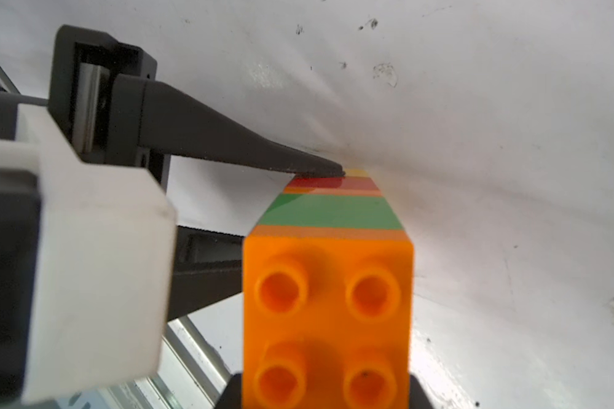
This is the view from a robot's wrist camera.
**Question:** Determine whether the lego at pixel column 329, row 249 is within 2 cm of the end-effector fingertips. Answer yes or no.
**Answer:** No

